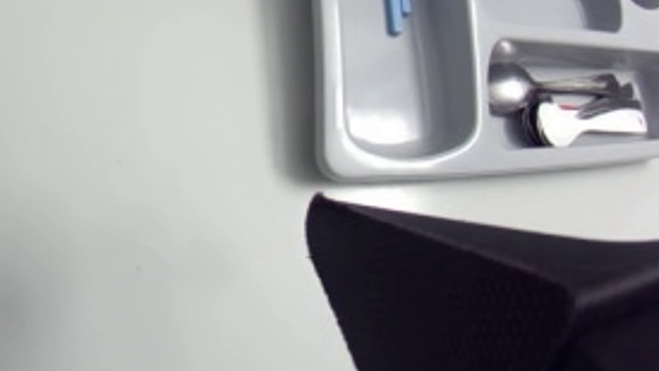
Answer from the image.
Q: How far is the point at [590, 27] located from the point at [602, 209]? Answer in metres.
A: 0.119
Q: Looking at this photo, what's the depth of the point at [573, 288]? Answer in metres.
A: 0.059
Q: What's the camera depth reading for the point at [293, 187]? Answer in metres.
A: 0.273
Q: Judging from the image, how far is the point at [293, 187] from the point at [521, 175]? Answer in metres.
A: 0.143
